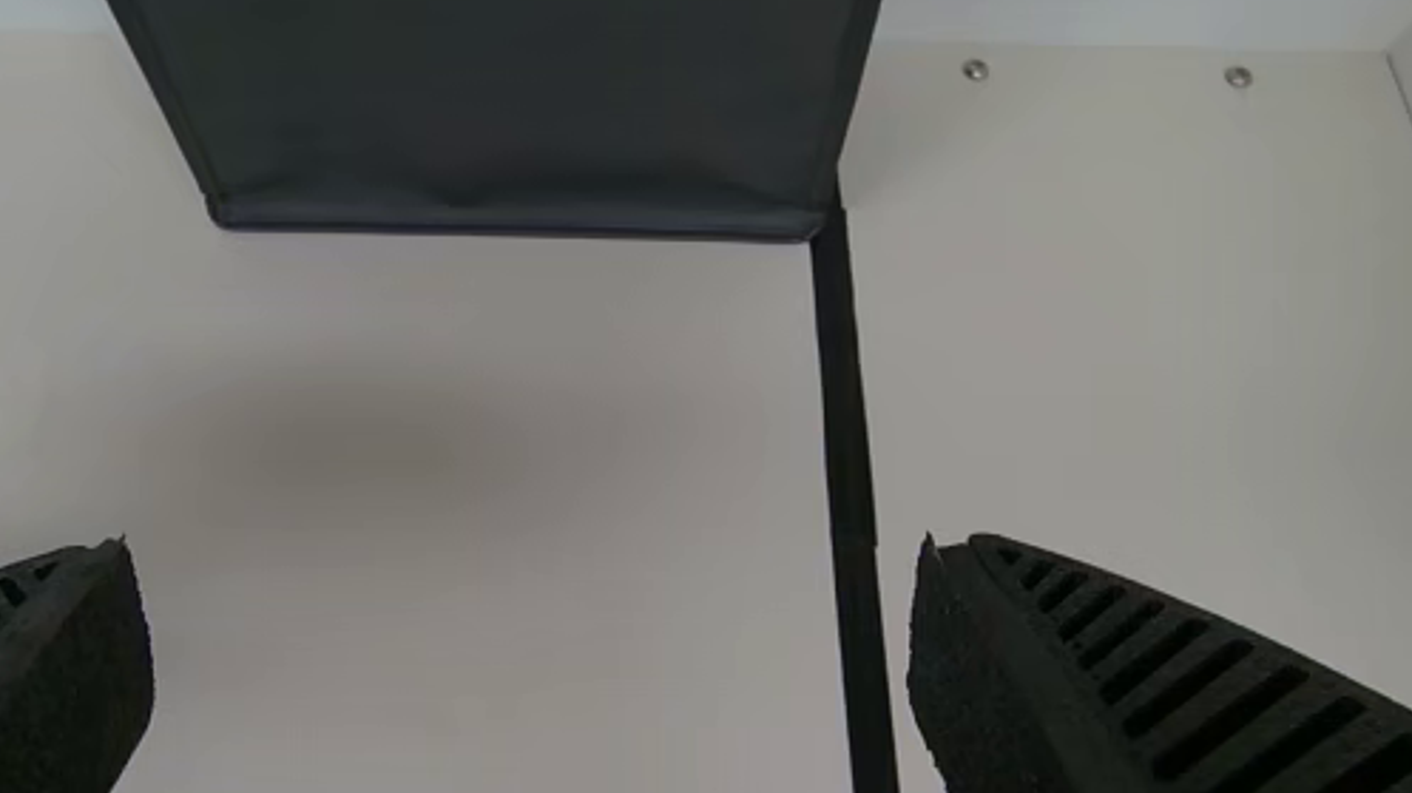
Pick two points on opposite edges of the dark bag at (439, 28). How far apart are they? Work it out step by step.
True span ≈ 29.3 cm
Edge pixels: (123, 28), (870, 28)
Span in pixels = 870 - 123 = 747 px
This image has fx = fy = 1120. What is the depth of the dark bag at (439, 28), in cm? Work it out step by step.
Depth = focal length × true span / span in pixels = 1120 × 29.3 / 747 = 43.9 cm
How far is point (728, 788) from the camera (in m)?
0.432
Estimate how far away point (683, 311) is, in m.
0.524
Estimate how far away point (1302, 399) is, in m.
0.515
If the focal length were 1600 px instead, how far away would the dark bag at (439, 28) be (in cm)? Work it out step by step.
Depth = focal length × true span / span in pixels = 1600 × 29.3 / 747 = 62.8 cm
